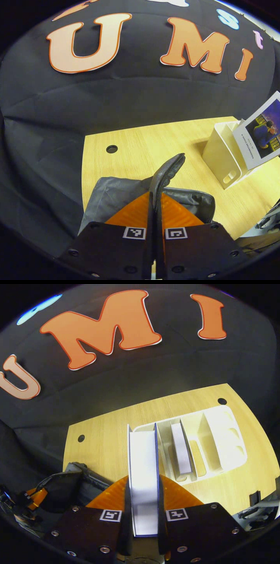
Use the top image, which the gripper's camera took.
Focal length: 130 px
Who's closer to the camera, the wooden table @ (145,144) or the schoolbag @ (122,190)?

The schoolbag

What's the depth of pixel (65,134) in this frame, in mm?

602 mm

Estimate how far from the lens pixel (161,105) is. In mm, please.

643 mm

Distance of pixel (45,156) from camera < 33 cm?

No

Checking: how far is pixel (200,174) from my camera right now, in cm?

47.4 cm

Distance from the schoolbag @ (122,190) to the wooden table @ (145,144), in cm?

31.1 cm

